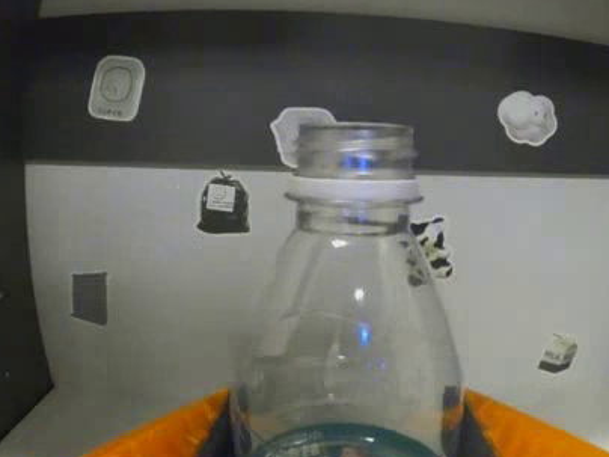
Q1. Okay, how far behind the surface at (x=231, y=433) does the surface at (x=213, y=139) sit?
A1. 17.2cm

Q2. which of the surface at (x=279, y=400) and the surface at (x=213, y=169) does the camera see from farther away
A2. The surface at (x=213, y=169)

Q3. Based on this photo, what's the distance between the surface at (x=368, y=395) and the surface at (x=279, y=400)?
A3. 2.1cm

Q4. Range to the surface at (x=320, y=172)?
A4. 10.6cm

Q5. Okay, the surface at (x=368, y=395) versus the surface at (x=219, y=233): which one's closer to the camera?
A5. The surface at (x=368, y=395)

